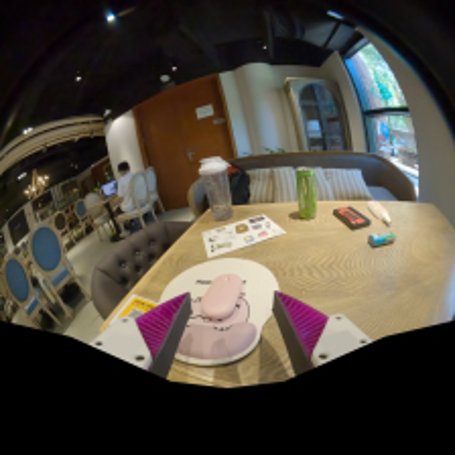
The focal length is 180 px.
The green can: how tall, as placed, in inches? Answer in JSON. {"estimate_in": 5.7}
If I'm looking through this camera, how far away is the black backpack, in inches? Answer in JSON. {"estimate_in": 58.3}
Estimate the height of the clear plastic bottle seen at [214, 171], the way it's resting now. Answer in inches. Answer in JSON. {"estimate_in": 8.0}
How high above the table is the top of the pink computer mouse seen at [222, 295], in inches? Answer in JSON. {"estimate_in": 1.0}
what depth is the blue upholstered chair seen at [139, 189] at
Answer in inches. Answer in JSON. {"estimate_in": 98.6}
